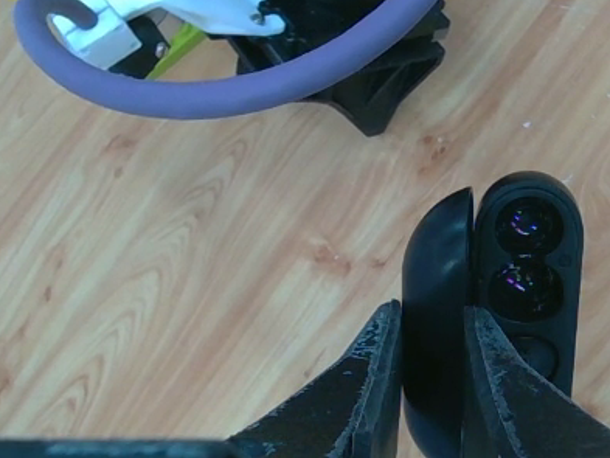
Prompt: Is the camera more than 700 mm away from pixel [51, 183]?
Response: nope

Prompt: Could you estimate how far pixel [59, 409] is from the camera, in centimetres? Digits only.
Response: 47.6

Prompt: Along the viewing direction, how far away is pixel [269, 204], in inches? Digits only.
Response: 17.0

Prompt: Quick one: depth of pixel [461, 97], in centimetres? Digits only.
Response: 38.6

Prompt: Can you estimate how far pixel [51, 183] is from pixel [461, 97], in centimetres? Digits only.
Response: 30.0

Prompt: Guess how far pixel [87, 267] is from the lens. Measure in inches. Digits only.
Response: 19.2

